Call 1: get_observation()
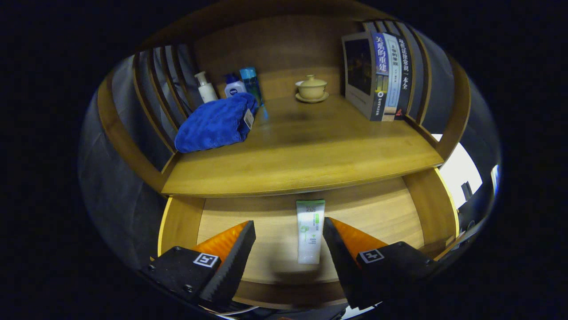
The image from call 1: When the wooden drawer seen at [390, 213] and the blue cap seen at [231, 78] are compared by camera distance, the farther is the blue cap.
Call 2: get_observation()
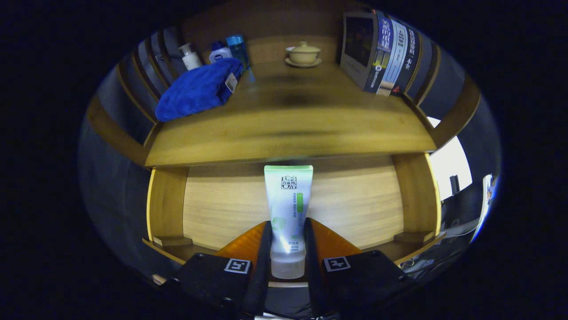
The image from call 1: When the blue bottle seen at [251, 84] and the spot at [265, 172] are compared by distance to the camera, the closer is the spot at [265, 172].
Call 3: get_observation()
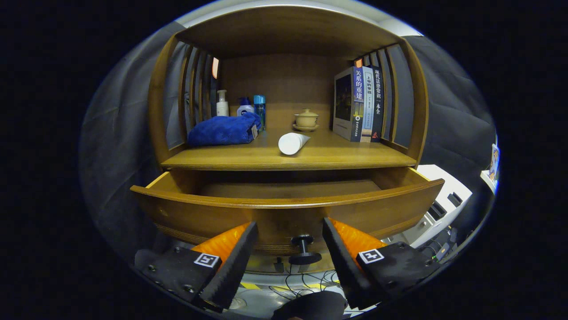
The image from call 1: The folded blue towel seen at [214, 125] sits 24 centimetres from the camera.
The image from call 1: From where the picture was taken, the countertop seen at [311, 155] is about 21 centimetres away.
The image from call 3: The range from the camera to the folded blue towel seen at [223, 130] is 31 centimetres.
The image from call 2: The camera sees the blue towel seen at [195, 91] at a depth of 18 centimetres.
